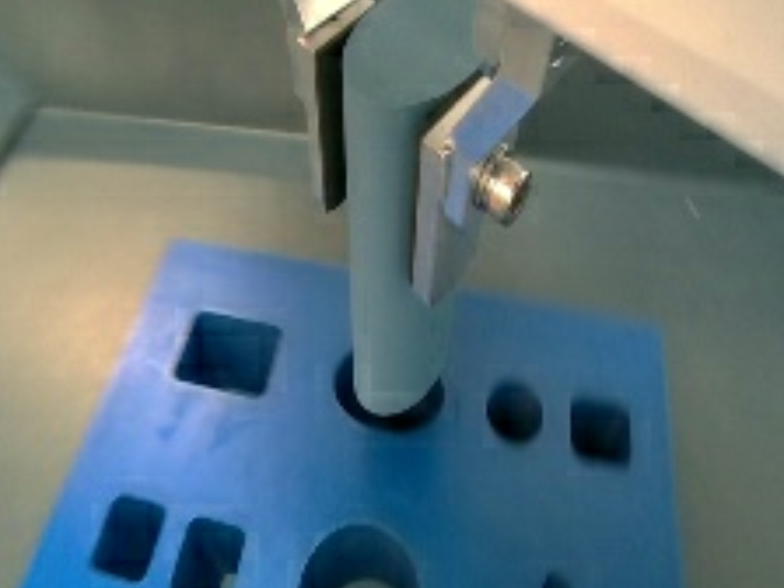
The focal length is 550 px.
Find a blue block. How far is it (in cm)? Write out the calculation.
Position in the image: (222, 449)
Endpoints: (54, 512), (673, 512)
Size in the image = 673 - 54 = 619 px
Physical size ≈ 23.0 cm
Depth = focal length * physical size / size in the image = 550 * 23.0 / 619 = 20.4 cm
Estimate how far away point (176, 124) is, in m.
0.390
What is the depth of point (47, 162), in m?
0.378
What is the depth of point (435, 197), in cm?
12.1
